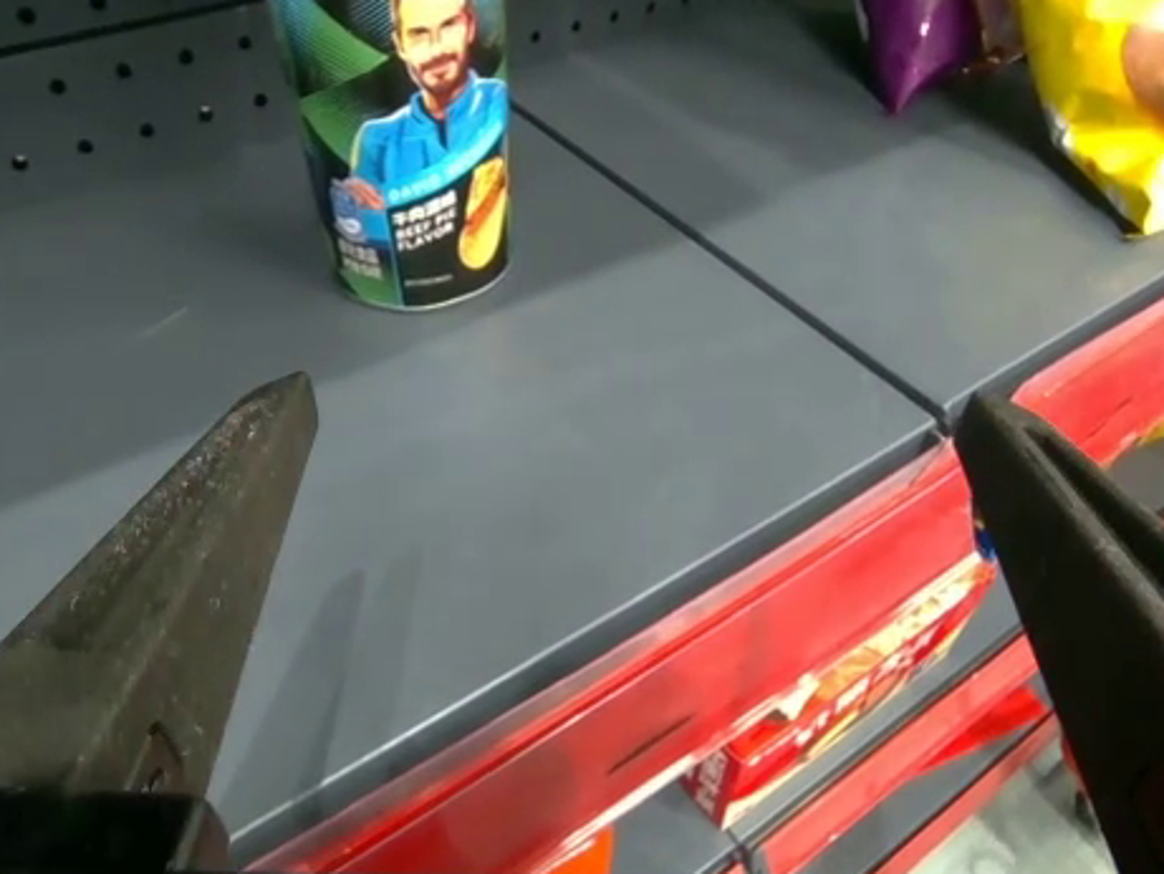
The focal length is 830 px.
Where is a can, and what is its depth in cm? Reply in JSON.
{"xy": [395, 54], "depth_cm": 22.1}
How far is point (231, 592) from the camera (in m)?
0.098
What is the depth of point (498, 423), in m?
0.243
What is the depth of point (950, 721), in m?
0.619
